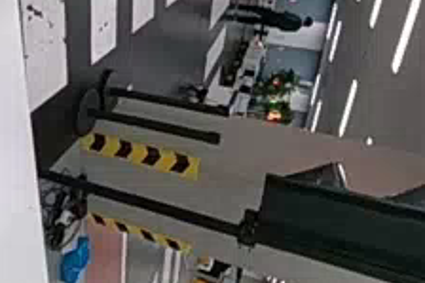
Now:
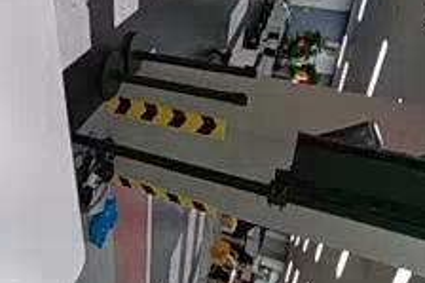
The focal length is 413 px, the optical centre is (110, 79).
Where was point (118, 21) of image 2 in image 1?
[95, 59]
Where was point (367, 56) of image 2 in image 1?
[337, 95]
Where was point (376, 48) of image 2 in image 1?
[346, 88]
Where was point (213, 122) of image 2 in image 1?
[186, 160]
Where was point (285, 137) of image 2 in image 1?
[254, 177]
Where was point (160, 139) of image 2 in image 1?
[134, 177]
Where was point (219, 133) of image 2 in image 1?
[192, 172]
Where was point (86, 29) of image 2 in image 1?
[63, 65]
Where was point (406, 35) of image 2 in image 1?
[374, 76]
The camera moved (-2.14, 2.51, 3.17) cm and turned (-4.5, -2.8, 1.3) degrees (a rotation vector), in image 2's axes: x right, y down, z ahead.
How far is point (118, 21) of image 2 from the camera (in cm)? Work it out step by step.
Match in image 1: (95, 59)
Lens distortion: small
Without the rotation = (95, 59) rotated by (4.5, 2.8, -1.3) degrees = (114, 26)
Parallax in y = 26 - 21 = 5 px, too small to triangulate
Depth by eye ~ 272.4 cm
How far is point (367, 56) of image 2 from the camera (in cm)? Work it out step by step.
Match in image 1: (337, 95)
Lens distortion: small
Without the rotation = (337, 95) rotated by (4.5, 2.8, -1.3) degrees = (364, 57)
Parallax in x = 364 - 367 = -3 px, too small to triangulate
Depth by eye ~ 890.4 cm
